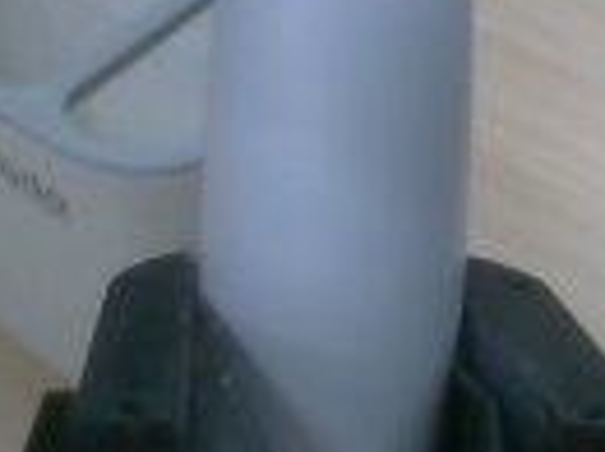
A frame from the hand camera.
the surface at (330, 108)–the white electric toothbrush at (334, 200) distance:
0.8 cm
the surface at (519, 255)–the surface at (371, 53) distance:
23.7 cm
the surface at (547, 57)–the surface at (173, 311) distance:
30.7 cm
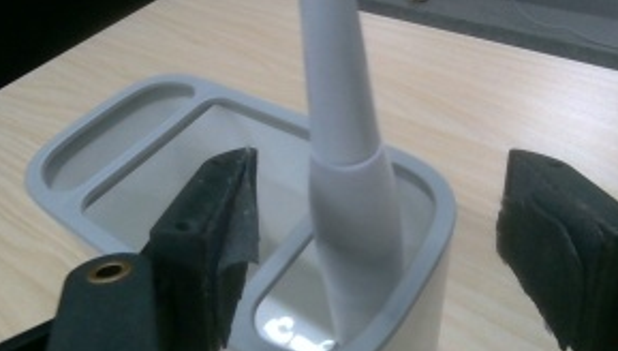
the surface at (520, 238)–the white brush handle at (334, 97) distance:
4.6 cm
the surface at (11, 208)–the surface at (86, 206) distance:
21.1 cm
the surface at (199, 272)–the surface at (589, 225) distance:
6.0 cm
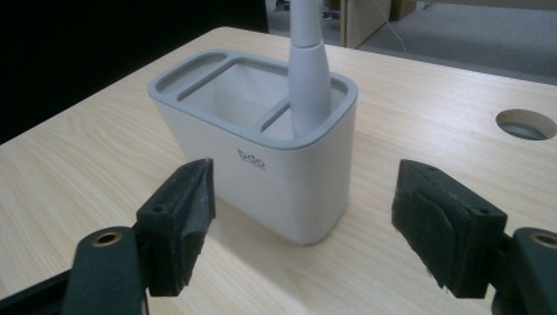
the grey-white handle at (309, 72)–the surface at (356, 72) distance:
27.7 cm
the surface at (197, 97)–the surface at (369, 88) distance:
23.4 cm
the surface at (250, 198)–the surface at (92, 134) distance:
28.8 cm
